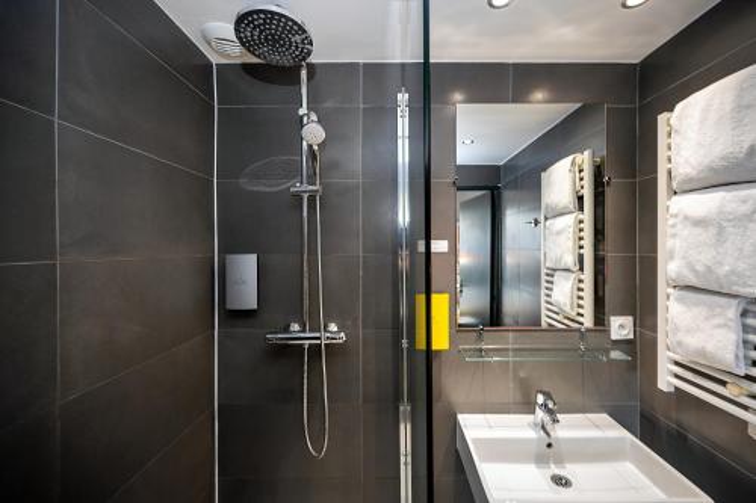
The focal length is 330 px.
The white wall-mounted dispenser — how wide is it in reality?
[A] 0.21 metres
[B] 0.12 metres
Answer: B
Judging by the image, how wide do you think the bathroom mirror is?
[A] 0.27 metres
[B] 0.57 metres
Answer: B
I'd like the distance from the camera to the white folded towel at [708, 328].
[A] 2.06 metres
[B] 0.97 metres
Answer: B
